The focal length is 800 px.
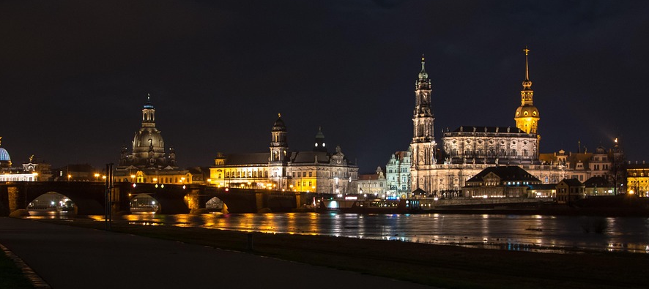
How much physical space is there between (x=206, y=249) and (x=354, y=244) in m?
15.4

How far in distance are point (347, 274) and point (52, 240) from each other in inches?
772

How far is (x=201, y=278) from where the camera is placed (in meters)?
19.1

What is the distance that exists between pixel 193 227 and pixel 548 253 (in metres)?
39.4

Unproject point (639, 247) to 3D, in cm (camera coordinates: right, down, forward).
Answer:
(1826, 599, 4611)

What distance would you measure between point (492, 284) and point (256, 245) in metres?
20.1

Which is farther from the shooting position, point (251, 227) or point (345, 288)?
point (251, 227)

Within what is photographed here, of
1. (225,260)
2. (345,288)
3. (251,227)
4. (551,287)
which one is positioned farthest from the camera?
(251,227)

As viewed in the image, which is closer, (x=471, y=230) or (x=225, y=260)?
(x=225, y=260)

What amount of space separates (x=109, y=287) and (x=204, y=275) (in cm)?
333

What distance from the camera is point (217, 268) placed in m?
22.0

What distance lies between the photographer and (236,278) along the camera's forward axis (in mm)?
19182

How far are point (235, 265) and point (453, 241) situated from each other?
30584 millimetres

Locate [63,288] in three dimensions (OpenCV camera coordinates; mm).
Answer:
(-5356, 2963, 16514)

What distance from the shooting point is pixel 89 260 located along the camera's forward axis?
24.1 m

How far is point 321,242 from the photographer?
46.5 meters

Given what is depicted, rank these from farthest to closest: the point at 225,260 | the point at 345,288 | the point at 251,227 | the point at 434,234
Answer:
the point at 251,227, the point at 434,234, the point at 225,260, the point at 345,288

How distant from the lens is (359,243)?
46.6 m

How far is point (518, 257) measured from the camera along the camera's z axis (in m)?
34.0

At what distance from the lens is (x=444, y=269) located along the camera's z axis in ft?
87.1

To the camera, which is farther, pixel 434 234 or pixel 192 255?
pixel 434 234

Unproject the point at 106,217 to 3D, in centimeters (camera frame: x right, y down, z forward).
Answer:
(-1524, 513, 5629)

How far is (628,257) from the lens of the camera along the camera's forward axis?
37.0 metres
